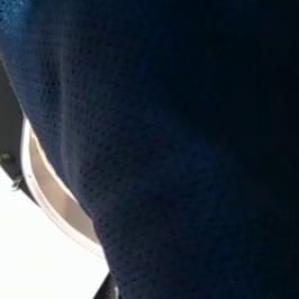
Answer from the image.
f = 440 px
Input: which is deeper point (217, 36) or point (84, 264)
Output: Point (84, 264)
Input: how far between point (87, 282) and point (219, 34)
(in metres)
Output: 0.965 meters
Input: Report the depth value at point (219, 34). (in metres)
Output: 0.063 meters
Input: Can you tell how far point (262, 71) is from the camera in metres?
Output: 0.065 meters
Input: Point (262, 71) from point (118, 130), distance in metres?
Output: 0.022 meters
Input: Could you estimate how far point (87, 282) is from the camera in metres?
Output: 0.963 meters
Input: Could you work out the distance between point (51, 262) and point (217, 36) in metres?
Output: 1.088 meters
Input: What is the distance between the camera and point (51, 262) in metres?
Output: 1.079 meters
